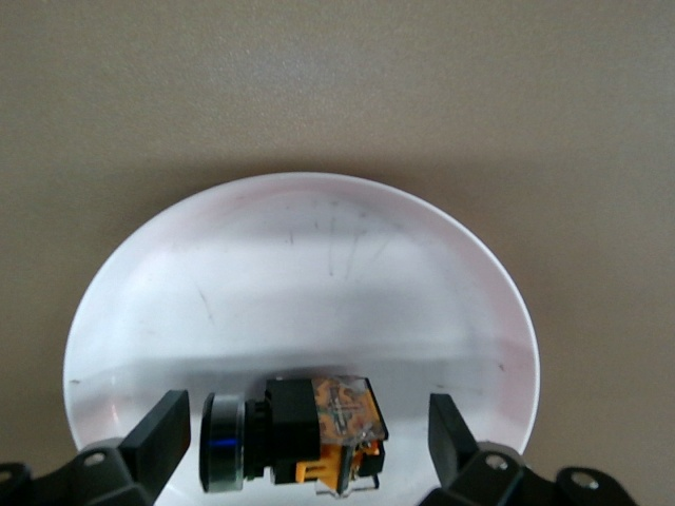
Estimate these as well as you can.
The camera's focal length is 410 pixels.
What move in the plane normal to the approach direction makes the tool tip face the plate at (299,274) head-on? [m] Reply in plain English. Answer: For a straight-on approach to the plate at (299,274), shift the end effector 0.006 m left and 0.052 m up.
